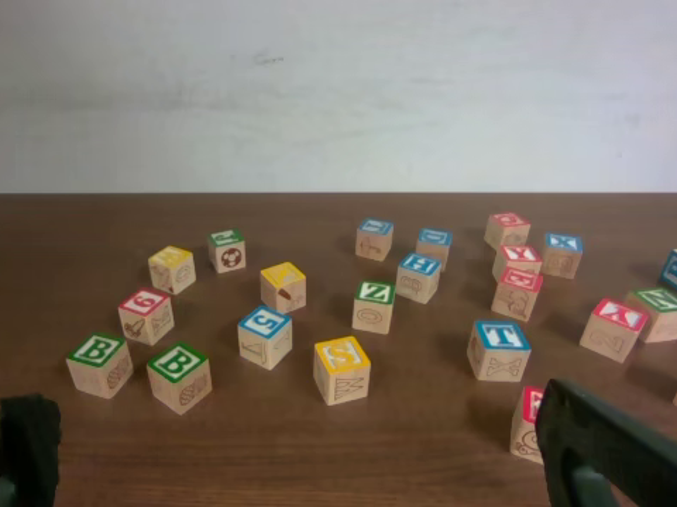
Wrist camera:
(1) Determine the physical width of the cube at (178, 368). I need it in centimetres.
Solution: Around 4.1 cm
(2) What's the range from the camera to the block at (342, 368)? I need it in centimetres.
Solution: Around 30.0 cm
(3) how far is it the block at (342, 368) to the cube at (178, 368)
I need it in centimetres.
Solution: Around 10.7 cm
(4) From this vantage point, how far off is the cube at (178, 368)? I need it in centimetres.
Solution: Around 30.1 cm
